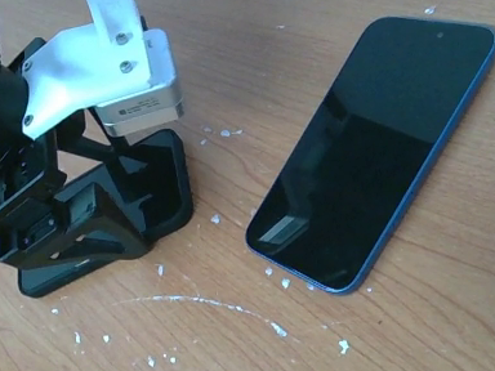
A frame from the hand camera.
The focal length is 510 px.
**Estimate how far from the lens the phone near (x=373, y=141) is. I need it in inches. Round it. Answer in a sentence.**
Measured from the camera, the phone near (x=373, y=141) is 10 in away.

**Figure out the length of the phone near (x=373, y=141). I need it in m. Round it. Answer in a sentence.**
In the real world, the longest dimension of the phone near (x=373, y=141) is about 0.15 m.

